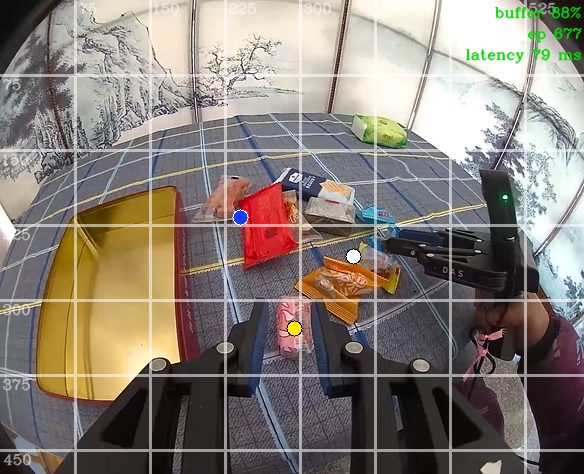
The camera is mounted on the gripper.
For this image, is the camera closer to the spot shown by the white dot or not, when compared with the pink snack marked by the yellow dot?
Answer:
no
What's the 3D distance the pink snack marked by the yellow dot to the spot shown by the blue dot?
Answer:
0.173 metres
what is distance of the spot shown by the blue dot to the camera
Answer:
0.289 metres
